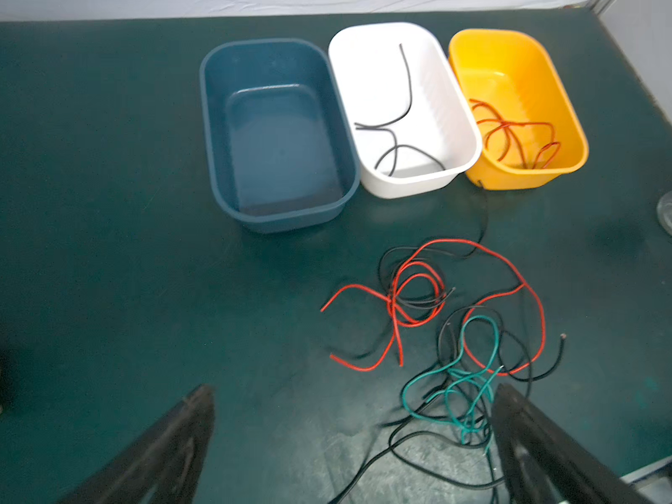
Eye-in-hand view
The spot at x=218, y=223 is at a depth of 362 mm.
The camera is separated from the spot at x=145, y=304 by 329 mm.
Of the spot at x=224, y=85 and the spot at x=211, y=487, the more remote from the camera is the spot at x=224, y=85.
